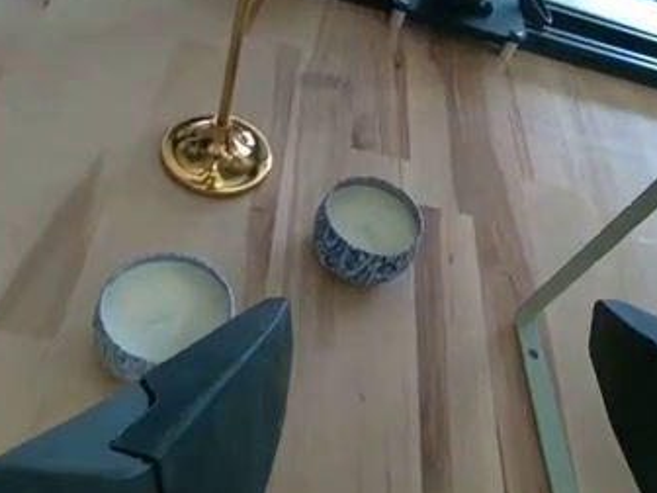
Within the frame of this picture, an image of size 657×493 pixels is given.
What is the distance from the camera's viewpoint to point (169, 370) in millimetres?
79

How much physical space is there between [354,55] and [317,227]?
0.656 feet

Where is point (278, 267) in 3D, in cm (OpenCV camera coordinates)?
(-2.7, 1.1, 36.5)

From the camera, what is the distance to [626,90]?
57.4cm

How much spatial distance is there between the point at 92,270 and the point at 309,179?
0.465 feet

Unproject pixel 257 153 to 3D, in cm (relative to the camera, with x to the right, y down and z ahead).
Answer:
(-4.4, -5.9, 40.2)

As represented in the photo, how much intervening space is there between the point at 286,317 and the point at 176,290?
21.8 cm

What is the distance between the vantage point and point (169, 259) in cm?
31.5

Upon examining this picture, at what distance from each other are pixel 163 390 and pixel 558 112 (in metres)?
0.517

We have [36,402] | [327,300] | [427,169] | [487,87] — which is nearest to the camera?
[36,402]

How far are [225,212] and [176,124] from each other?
0.073m

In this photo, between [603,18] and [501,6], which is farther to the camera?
[603,18]

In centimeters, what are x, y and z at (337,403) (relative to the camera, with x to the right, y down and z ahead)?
(0.5, 7.9, 32.6)

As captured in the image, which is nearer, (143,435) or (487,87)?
(143,435)

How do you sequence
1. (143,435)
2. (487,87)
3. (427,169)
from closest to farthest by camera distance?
(143,435), (427,169), (487,87)

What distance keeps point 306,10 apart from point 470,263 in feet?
0.857

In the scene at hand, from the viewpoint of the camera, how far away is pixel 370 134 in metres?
0.450

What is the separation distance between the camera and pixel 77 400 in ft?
0.980

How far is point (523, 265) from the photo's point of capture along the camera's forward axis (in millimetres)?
410

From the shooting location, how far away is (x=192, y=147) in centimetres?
39.0

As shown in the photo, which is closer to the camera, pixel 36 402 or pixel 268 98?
pixel 36 402

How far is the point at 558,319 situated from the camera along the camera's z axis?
0.391 meters

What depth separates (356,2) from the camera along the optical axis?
543mm
